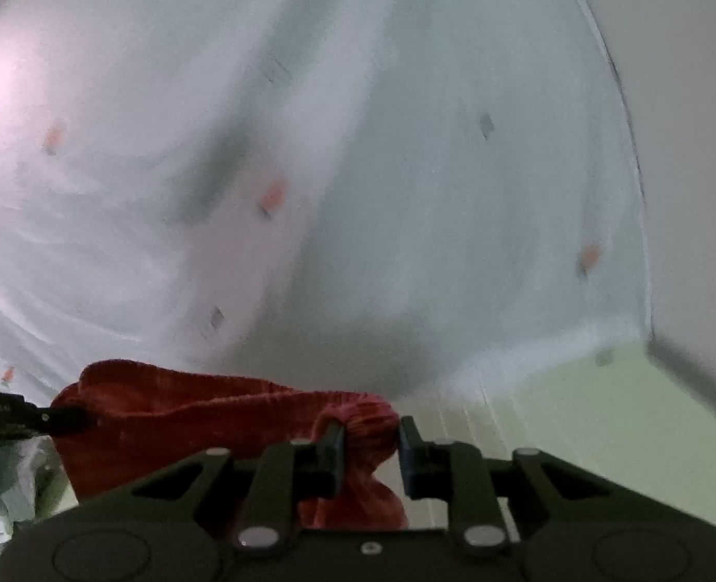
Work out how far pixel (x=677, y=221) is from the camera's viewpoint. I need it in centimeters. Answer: It's roughly 39.5 centimeters from the lens.
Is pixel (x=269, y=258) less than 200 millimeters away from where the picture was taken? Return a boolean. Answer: false
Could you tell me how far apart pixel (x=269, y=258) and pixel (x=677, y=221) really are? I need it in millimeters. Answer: roughly 577 millimeters
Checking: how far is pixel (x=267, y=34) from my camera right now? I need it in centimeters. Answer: The camera is 39.4 centimeters from pixel (x=267, y=34).
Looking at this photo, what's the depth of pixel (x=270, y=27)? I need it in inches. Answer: Somewhere near 15.4 inches.
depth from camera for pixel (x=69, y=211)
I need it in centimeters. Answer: Roughly 45.2 centimeters from the viewpoint.
